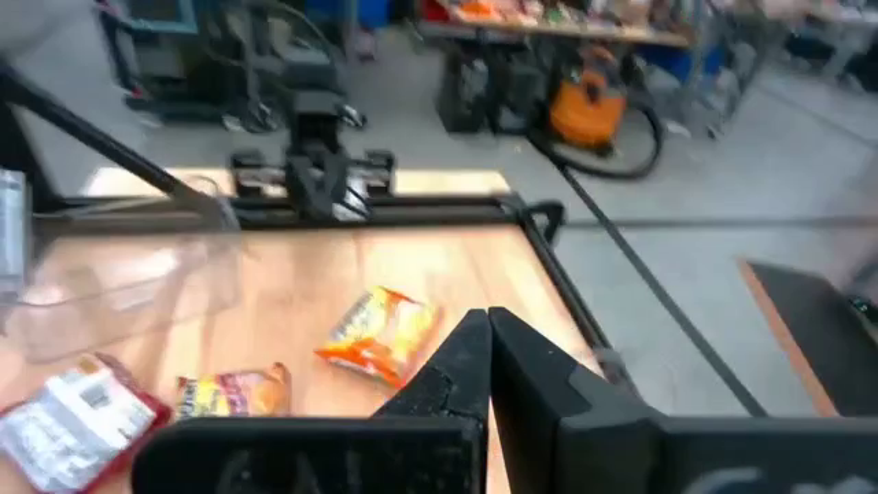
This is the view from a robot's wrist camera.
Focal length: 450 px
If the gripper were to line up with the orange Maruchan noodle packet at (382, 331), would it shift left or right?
In this image, the orange Maruchan noodle packet at (382, 331) sits on the gripper's left.
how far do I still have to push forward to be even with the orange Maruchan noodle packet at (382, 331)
The gripper's remaining advance to be level with the orange Maruchan noodle packet at (382, 331) is 37 cm.
